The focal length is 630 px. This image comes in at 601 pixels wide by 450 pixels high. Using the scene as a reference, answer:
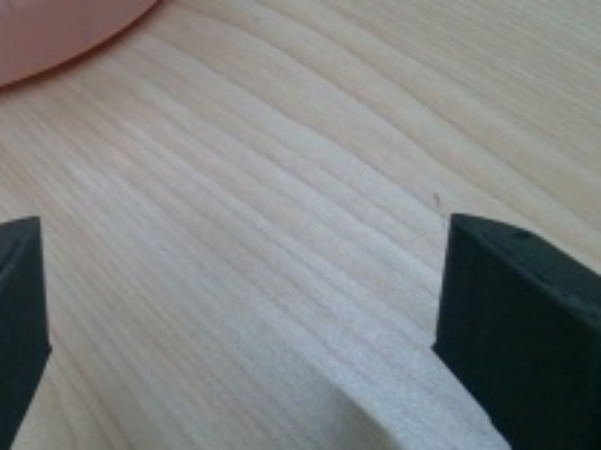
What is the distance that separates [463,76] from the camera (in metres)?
0.181

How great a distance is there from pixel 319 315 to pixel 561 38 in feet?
0.393

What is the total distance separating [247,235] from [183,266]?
0.016 meters

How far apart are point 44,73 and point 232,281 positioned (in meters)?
0.079

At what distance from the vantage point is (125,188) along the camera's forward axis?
143mm

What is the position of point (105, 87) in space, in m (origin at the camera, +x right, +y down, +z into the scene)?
(-0.051, -0.036, 0.159)

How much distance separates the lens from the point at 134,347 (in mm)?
122

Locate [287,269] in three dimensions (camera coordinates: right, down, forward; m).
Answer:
(-0.003, 0.010, 0.138)

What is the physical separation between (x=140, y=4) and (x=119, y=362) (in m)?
0.099

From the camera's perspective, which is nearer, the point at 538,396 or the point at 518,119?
the point at 538,396

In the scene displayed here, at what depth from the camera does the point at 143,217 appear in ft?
0.456

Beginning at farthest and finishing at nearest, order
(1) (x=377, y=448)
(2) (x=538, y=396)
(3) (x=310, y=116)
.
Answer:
(3) (x=310, y=116) → (1) (x=377, y=448) → (2) (x=538, y=396)

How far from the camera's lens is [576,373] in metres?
0.074

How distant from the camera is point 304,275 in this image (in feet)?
0.452

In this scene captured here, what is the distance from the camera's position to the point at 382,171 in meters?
0.158

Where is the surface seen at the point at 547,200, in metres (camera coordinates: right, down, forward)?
(0.057, -0.006, 0.160)

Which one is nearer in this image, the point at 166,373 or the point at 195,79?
the point at 166,373

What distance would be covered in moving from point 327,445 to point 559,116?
109mm

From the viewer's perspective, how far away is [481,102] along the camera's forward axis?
0.176m

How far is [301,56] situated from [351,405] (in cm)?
9.7

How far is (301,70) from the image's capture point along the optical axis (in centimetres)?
17.3

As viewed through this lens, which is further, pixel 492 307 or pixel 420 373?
pixel 420 373

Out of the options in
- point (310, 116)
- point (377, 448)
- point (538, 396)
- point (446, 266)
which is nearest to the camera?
point (538, 396)
